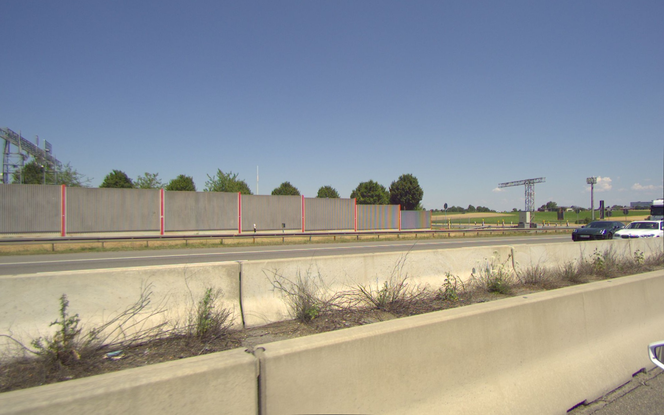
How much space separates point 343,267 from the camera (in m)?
5.31

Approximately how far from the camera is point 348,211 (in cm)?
3506

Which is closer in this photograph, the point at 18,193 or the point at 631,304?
the point at 631,304

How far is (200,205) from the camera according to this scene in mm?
27665

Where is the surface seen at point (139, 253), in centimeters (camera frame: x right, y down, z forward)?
(-824, 178, 1436)

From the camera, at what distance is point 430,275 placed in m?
6.28

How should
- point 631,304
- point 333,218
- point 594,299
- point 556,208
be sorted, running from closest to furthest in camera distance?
point 594,299, point 631,304, point 333,218, point 556,208

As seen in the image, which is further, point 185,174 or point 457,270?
point 185,174

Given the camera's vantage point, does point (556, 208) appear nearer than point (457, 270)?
No

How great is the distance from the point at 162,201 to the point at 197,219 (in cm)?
295

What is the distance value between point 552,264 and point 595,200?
51181 millimetres

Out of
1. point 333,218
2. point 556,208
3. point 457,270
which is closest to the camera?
point 457,270

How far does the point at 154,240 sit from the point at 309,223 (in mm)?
14003

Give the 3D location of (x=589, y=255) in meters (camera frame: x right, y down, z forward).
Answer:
(6.44, 1.11, 8.60)

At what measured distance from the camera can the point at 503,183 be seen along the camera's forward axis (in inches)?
1962

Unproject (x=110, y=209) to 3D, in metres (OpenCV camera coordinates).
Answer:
(-16.15, -0.07, 24.55)

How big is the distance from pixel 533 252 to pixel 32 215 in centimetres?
2839

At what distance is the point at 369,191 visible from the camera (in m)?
56.3

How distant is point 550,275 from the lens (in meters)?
7.08

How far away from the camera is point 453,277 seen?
6326 mm

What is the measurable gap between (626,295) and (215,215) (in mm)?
27924

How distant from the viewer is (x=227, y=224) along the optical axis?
1133 inches

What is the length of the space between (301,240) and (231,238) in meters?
5.82
